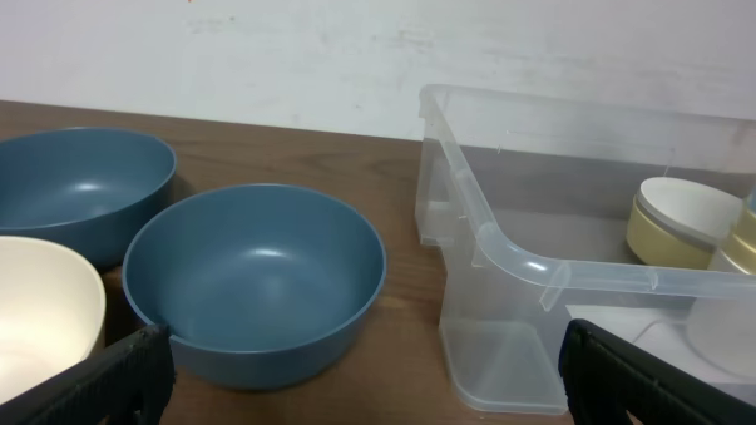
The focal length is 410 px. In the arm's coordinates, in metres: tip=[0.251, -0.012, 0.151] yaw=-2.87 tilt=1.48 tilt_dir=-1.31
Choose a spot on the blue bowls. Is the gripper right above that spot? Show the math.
Blue bowls: at (62, 192)
Where the gripper would land: below the image
Offset right in the image ~ -0.271 m
Offset up in the image ~ 0.272 m
Image right, in the arm's axes = (cos(yaw), sin(yaw)) = (cos(-2.87), sin(-2.87)) = (-0.963, -0.268)
Image up, in the arm's axes = (-sin(yaw), cos(yaw)) = (0.268, -0.963)
Move = offset right * image right + offset up * image up = -0.271 * (-0.963, -0.268) + 0.272 * (0.268, -0.963) = (0.334, -0.189) m
New position = tip + move = (0.251, -0.012) + (0.334, -0.189) = (0.585, -0.201) m
Length of the move = sqrt(0.334**2 + (-0.189)**2) = 0.384 m
Lined up (within 0.02 m)? 0.384 >= 0.02, so no
